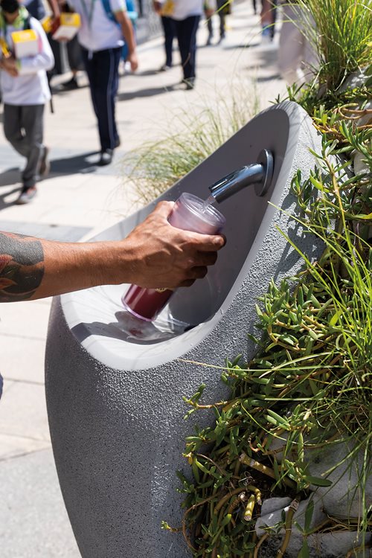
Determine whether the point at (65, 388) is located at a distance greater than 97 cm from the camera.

Yes.

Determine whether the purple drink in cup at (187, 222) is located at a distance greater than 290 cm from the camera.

No.

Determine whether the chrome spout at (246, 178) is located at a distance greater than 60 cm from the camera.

Yes.

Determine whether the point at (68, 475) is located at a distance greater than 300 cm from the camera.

No.

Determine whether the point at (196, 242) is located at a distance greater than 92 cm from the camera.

Yes.

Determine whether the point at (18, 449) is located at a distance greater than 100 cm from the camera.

Yes.

